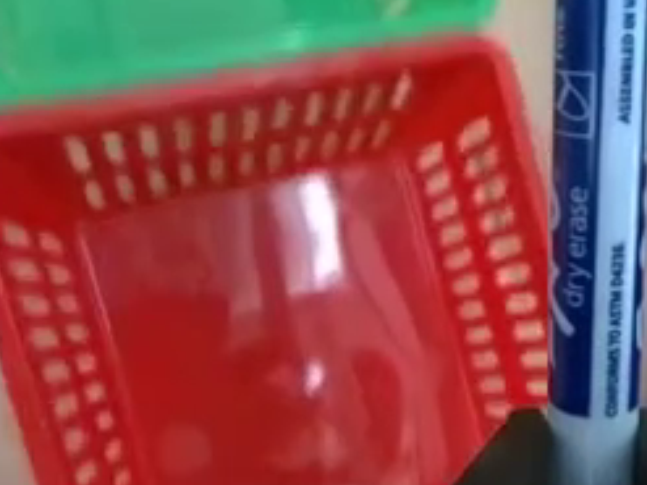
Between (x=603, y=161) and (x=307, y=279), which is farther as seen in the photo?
(x=307, y=279)

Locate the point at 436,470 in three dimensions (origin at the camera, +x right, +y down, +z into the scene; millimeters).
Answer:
(31, 64, 234)

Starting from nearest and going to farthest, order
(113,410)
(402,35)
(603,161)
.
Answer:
(603,161)
(402,35)
(113,410)

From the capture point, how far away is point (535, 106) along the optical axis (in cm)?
25.2

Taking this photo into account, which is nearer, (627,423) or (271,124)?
(627,423)

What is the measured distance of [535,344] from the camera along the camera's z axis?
7.94 inches

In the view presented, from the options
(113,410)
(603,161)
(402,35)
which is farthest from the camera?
(113,410)

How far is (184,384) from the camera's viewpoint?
22.4 cm

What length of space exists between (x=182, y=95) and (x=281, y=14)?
0.238ft

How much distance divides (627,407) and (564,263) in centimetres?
1.8

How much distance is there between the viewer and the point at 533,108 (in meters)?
0.251

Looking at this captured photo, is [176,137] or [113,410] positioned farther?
[113,410]

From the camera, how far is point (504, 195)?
19.8cm

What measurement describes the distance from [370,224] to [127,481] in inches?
3.48

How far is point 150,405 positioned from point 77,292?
0.108ft

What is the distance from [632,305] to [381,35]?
111 mm

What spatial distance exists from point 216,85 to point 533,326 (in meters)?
0.090

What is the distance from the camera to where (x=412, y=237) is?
23.7 centimetres

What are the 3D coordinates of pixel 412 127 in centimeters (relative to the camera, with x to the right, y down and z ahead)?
(2.4, -3.0, 22.2)

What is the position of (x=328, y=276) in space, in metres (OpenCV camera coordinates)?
(0.002, 0.009, 0.233)

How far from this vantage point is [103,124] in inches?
6.95

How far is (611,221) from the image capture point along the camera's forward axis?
0.085 m

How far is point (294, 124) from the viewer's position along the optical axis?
0.203 m
